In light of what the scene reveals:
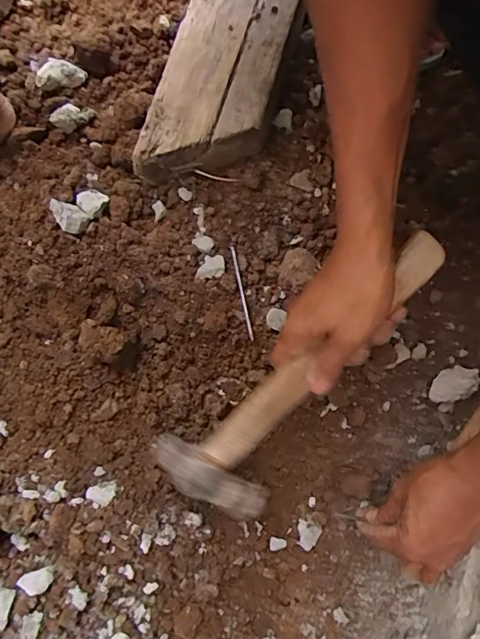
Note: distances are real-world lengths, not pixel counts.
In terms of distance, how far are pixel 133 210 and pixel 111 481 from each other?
27.8 centimetres

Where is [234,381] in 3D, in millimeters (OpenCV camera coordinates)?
(-6, 65, 492)

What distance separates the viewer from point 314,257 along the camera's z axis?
50.0cm

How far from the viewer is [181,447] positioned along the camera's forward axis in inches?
16.38

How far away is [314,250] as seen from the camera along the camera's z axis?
1.641 feet

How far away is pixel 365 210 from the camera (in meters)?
0.334

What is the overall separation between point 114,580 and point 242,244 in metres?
0.337

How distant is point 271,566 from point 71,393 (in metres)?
0.271

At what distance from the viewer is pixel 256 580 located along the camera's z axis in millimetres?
478

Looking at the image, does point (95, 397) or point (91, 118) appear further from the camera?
point (91, 118)

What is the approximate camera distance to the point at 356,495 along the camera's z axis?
51.7 cm

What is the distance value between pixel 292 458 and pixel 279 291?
18.0cm

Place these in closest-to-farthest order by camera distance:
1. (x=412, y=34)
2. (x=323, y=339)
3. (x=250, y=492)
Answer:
(x=412, y=34), (x=323, y=339), (x=250, y=492)

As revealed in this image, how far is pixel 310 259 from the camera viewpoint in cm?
49.8

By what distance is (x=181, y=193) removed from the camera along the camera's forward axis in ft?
1.677

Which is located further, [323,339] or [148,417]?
[148,417]

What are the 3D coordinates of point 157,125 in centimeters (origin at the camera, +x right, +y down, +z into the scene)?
(-8.4, -19.8, 47.9)

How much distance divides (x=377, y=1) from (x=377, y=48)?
0.025 m

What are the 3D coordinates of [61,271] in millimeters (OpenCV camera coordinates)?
(-176, -47, 463)

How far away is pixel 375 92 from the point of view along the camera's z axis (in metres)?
0.310

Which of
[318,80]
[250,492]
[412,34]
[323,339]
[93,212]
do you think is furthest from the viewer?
[318,80]

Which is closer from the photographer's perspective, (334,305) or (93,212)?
(334,305)

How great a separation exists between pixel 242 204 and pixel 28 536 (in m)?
0.382
